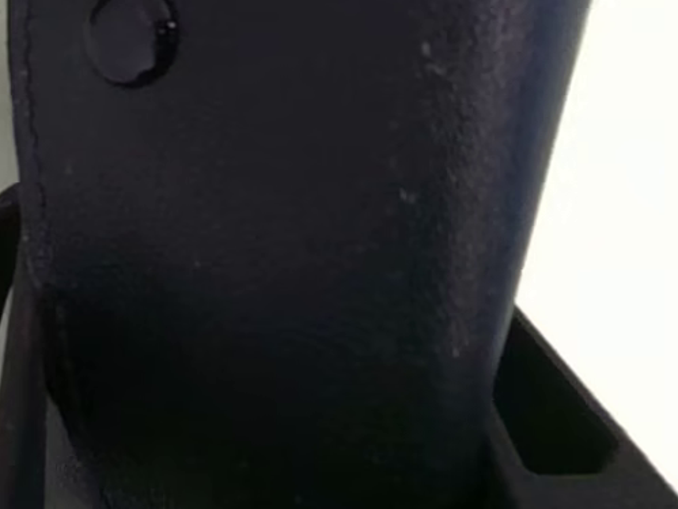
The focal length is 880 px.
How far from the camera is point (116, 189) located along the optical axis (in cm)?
9.0

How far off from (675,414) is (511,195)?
0.080 metres

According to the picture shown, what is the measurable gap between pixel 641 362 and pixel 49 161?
3.83 inches

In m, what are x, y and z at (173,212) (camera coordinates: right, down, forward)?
(-0.017, -0.004, 0.089)

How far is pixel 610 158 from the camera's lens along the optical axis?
13.7 centimetres

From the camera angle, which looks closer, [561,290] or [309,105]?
[309,105]

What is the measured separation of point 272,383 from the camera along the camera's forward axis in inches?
3.61

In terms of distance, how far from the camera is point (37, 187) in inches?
3.69

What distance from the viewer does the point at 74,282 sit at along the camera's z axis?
9.5cm

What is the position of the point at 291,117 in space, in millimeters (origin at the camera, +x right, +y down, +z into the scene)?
(-5, -13, 83)

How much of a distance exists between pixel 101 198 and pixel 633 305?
8.7 cm

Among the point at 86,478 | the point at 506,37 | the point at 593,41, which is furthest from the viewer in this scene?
the point at 593,41

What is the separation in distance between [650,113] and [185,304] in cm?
7.8

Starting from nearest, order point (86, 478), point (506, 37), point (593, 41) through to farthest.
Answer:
point (506, 37) < point (86, 478) < point (593, 41)

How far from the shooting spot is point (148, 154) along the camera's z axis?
0.088 m

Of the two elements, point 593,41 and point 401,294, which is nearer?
point 401,294

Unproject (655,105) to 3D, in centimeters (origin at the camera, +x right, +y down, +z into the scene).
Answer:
(4.3, -2.1, 13.6)

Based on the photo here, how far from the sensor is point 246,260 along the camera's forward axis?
88 mm

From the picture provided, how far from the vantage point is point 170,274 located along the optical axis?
91 mm

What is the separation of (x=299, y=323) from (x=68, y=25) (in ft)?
0.127

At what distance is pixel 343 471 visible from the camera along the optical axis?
0.093 meters

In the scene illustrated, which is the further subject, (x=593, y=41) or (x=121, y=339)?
(x=593, y=41)
